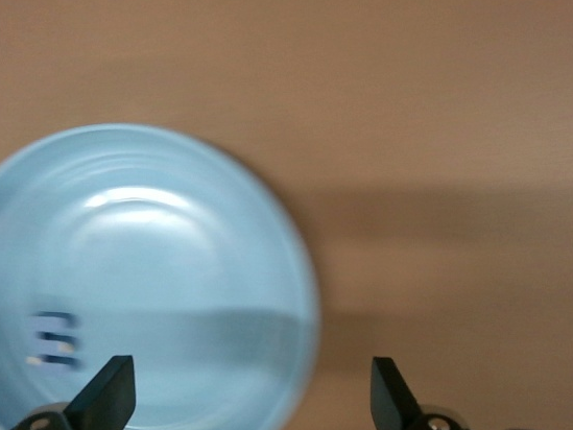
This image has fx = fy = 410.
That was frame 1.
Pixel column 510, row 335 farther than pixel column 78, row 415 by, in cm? Approximately 11.8cm.
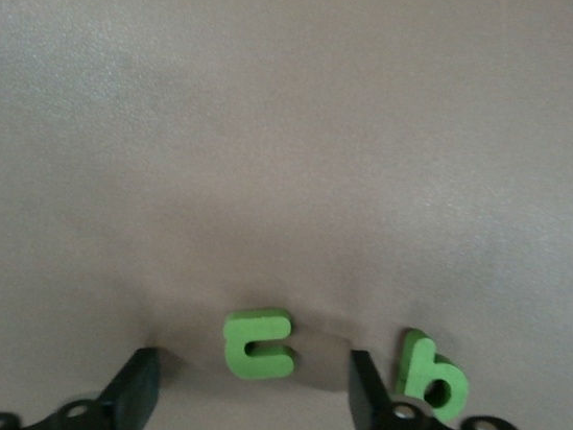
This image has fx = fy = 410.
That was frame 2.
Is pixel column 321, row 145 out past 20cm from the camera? No.
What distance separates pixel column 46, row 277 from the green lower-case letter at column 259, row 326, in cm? Approximately 7.8cm.
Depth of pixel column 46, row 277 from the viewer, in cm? Approximately 14.2cm.
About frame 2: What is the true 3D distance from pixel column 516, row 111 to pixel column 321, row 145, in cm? Approximately 7.0cm.
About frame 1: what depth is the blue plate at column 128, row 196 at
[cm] Approximately 22.5cm.
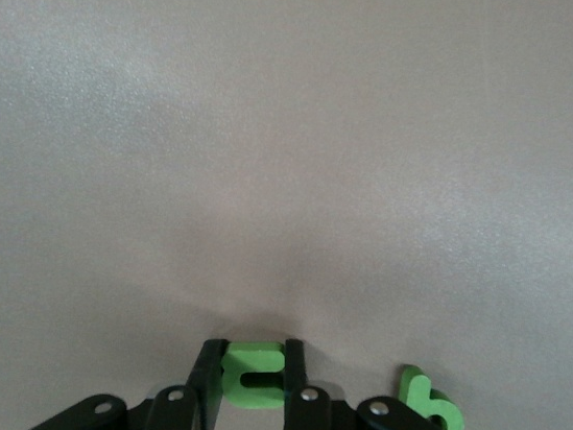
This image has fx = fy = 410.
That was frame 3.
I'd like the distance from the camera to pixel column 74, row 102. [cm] Approximately 14.6cm.
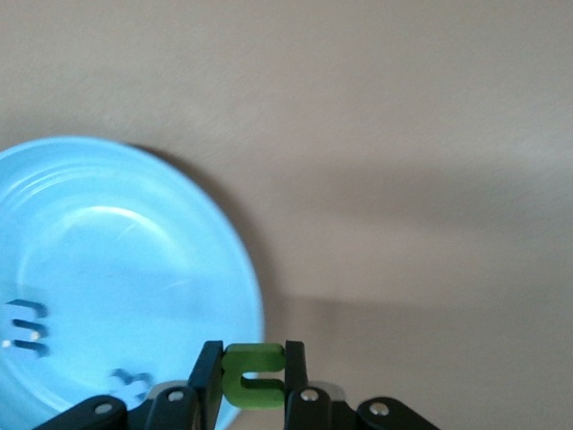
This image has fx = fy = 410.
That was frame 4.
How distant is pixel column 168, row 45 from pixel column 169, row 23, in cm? Approximately 1.1cm.
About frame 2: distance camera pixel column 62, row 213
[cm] Approximately 13.9cm.
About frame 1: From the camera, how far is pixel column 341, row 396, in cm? Approximately 23.5cm.
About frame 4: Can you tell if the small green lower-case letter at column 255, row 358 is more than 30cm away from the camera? No.
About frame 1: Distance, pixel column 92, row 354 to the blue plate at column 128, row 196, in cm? Approximately 9.7cm.
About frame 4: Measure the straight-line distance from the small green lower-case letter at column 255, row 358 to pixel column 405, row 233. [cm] Approximately 12.0cm.
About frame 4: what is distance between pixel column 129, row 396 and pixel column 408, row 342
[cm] Approximately 17.3cm.
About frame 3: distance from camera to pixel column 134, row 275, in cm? Approximately 15.1cm.
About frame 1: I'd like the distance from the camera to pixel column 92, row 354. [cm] Approximately 23.3cm.
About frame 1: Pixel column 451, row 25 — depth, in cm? Approximately 21.8cm.
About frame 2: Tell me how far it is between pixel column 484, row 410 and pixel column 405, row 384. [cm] Approximately 3.9cm.
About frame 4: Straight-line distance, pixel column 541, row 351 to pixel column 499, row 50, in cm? Approximately 16.6cm.
